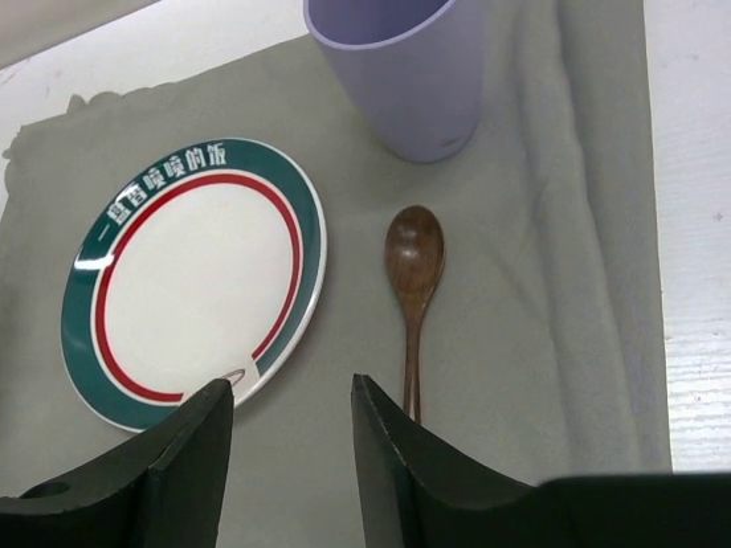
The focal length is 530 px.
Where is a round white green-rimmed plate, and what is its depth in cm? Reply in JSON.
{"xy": [194, 285], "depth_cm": 34.3}
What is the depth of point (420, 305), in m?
0.271
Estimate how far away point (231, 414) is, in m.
0.139
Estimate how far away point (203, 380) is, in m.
0.313
